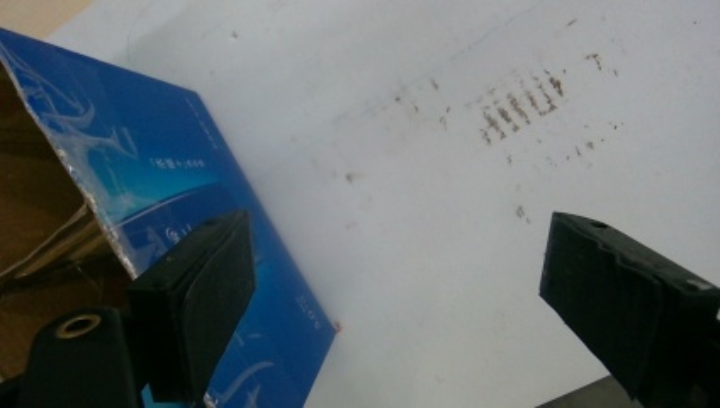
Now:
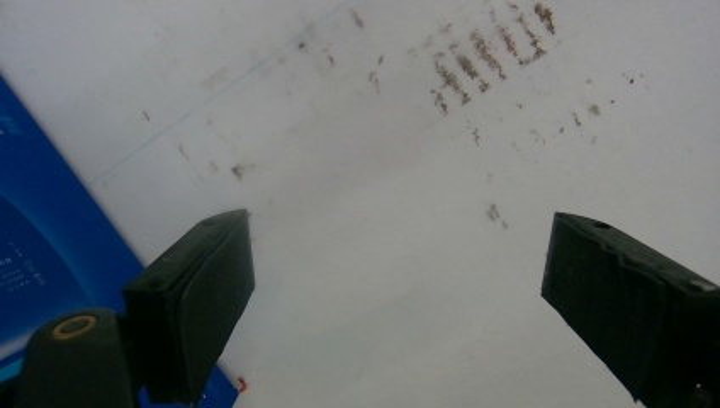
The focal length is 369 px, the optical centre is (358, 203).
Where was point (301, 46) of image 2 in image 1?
[397, 99]
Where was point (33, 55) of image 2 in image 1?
[228, 101]
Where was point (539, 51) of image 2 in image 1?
[552, 107]
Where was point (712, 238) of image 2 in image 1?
[677, 236]
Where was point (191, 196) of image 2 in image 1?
[317, 193]
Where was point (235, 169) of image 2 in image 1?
[348, 176]
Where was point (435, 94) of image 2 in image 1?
[483, 132]
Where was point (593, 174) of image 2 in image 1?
[590, 188]
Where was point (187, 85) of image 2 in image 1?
[322, 122]
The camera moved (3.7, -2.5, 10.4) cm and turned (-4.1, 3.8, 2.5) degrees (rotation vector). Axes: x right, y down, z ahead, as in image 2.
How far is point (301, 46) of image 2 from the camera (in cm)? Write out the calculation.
Match in image 1: (397, 99)
Lens distortion: small
Without the rotation = (397, 99) rotated by (4.1, -3.8, -2.5) degrees = (368, 69)
Parallax in x = 368 − 301 = 67 px
Pixels from centre = 368 − 358 = 10 px
Depth = (focal length × move right − pixels from centre × move ahead) / parallax = (369 × 3.7 − 10 × 10.4) / 67 = (1365.3 − 104) / 67 = 1261.3 / 67 = 18.8 cm
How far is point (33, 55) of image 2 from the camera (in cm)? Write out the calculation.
Match in image 1: (228, 101)
Lens distortion: small
Without the rotation = (228, 101) rotated by (4.1, -3.8, -2.5) degrees = (191, 75)
Parallax in x = 191 − 33 = 158 px
Pixels from centre = 191 − 358 = -167 px
Depth = (focal length × move right − pixels from centre × move ahead) / parallax = (369 × 3.7 − (-167) × 10.4) / 158 = (1365.3 − (-1736.8)) / 158 = 3102.1 / 158 = 19.6 cm
